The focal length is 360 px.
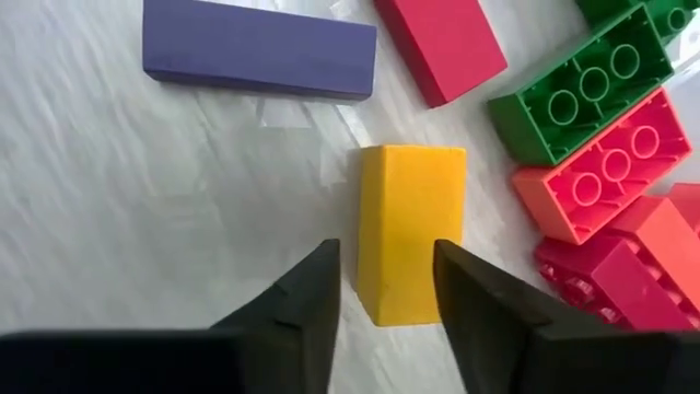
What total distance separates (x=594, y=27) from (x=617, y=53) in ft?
0.07

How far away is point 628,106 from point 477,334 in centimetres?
11.5

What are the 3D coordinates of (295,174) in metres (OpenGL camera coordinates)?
(-0.021, 0.008, -0.137)

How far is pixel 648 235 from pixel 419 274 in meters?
0.09

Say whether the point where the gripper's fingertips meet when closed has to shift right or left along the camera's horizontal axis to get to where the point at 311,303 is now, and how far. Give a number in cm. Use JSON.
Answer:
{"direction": "left", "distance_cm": 1.8}

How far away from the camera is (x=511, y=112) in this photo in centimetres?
13.4

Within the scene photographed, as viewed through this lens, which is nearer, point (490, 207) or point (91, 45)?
point (91, 45)

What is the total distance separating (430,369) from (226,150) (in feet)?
0.41

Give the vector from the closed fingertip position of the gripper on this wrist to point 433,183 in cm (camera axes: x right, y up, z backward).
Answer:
(1.7, 2.3, -0.7)

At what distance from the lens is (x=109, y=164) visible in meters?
0.12

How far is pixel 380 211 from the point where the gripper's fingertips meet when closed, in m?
0.01

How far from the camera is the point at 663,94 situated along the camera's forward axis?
0.14 meters

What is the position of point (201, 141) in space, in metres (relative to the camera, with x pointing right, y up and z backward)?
(-0.054, 0.020, -0.129)

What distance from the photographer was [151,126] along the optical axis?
0.413 feet

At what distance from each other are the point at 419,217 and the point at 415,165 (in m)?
0.02

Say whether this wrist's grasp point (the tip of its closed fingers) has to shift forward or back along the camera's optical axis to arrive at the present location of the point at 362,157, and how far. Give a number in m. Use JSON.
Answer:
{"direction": "forward", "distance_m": 0.032}

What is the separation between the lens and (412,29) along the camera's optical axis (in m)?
0.13

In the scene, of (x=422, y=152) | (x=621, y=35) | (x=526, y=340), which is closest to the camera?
(x=526, y=340)

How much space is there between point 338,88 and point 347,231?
0.06 m

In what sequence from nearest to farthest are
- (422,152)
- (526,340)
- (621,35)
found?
(526,340)
(422,152)
(621,35)

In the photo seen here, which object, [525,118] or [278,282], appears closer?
[278,282]

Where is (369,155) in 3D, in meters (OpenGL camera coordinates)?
(0.007, 0.015, -0.131)

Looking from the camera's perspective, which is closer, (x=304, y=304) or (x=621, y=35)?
(x=304, y=304)

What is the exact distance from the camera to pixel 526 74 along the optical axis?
0.491ft

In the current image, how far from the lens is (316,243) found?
0.14 metres

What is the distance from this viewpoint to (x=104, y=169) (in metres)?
0.12

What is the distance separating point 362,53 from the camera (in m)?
0.12
